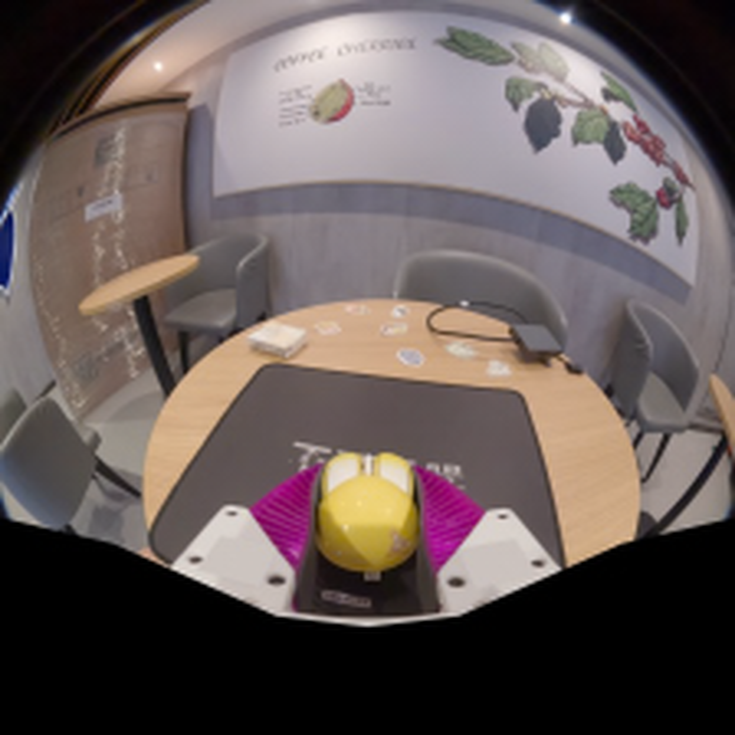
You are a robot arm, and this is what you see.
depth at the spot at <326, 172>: 1144 mm
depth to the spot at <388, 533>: 106 mm
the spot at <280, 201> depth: 1314 mm
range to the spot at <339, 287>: 1529 mm
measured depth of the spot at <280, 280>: 1614 mm
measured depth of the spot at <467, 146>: 893 mm
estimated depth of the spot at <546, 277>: 1150 mm
